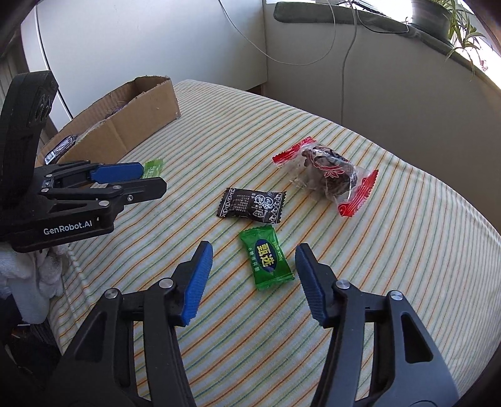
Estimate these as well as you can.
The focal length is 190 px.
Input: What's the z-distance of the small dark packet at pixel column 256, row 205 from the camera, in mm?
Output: About 143 mm.
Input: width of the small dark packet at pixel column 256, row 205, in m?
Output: About 0.022 m.
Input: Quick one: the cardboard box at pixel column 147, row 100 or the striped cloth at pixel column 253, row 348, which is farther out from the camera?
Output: The cardboard box.
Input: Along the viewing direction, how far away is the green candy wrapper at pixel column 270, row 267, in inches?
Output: About 4.6 in.
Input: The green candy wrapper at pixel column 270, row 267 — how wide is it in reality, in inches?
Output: About 0.9 in.
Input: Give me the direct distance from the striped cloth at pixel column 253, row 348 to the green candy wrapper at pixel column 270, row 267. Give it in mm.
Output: About 55 mm.
